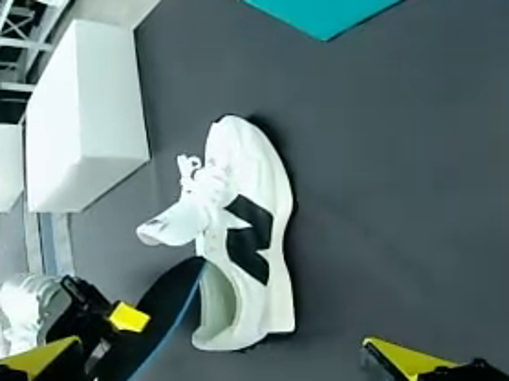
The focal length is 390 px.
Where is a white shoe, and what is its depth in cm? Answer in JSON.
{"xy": [235, 204], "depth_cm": 44.7}
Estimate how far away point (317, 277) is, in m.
0.437
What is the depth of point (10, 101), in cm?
335.1
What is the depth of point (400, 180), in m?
0.361
